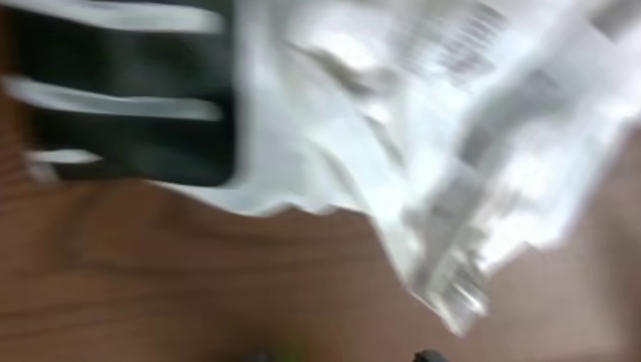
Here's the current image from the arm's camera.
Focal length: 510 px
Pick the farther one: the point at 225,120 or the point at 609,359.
the point at 609,359

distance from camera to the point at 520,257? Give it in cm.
23.2 cm

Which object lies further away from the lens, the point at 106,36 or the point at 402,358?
the point at 402,358

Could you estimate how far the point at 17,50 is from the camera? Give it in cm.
15.9 cm

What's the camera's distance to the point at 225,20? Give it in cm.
14.4 cm

